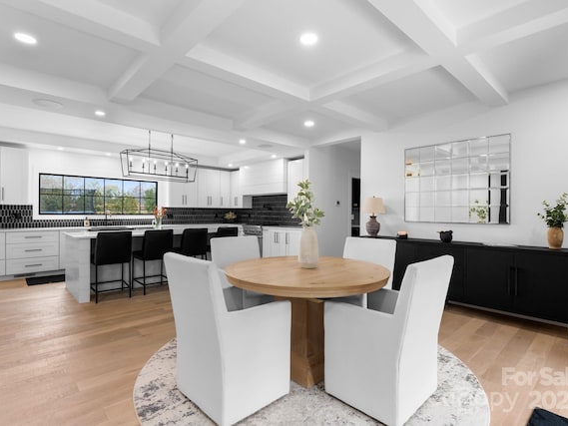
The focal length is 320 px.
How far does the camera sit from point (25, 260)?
5.43m

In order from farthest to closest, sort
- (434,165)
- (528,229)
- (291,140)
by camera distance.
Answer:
(291,140) → (434,165) → (528,229)

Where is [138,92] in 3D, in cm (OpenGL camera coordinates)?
(-148, 123, -327)

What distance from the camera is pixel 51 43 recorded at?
257 centimetres

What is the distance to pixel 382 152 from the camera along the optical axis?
483cm

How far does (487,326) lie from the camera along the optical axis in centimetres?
322

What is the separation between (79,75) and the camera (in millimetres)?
3157

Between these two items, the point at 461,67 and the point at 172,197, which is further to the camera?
the point at 172,197

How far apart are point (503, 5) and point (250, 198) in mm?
6465

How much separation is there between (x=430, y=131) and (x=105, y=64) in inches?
152

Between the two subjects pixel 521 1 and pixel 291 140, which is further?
pixel 291 140

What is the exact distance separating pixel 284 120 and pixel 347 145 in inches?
76.5

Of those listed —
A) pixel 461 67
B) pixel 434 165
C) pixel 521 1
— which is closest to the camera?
pixel 521 1

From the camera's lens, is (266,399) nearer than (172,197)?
Yes

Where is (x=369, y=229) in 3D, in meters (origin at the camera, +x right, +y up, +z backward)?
(1.23, -0.24, -4.58)

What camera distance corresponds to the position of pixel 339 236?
6.19m

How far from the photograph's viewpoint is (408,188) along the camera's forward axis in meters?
4.50

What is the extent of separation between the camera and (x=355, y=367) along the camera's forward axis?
1.78 metres

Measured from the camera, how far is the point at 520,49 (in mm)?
2639

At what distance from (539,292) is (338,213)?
3.52 m

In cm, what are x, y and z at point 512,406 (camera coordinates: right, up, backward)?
(135, -114, -188)

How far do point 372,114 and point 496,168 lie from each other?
1647 millimetres

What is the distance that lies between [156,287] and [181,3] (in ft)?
12.8
